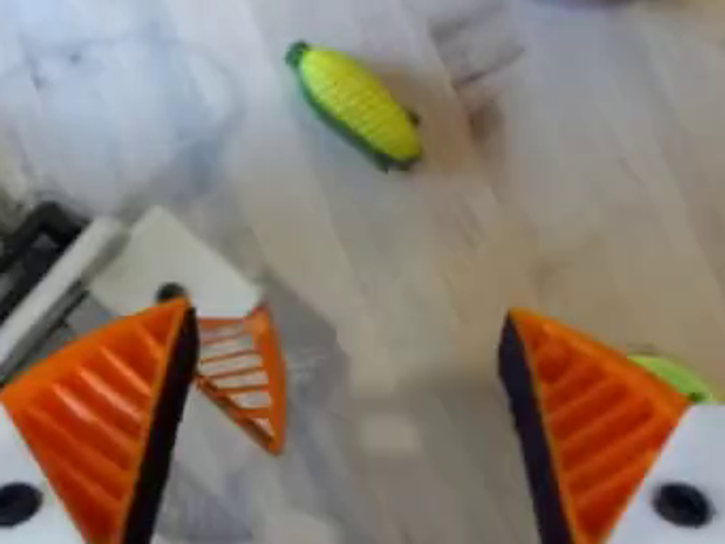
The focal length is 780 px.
**Length of the straight line joining the small dark screw located at (683, 504) and the small yellow toy vegetable located at (350, 99)?**
34.8 cm.

**Find the true width of the small yellow toy vegetable located at (350, 99).**
3.7 cm.

**Which is at a greater distance from the camera, the small yellow toy vegetable located at (350, 99) or the small dark screw located at (683, 504)?**
The small yellow toy vegetable.

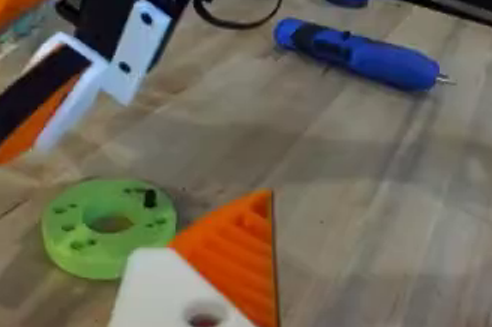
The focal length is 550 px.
**Find the true width of the blue screwdriver.**
4.5 cm.

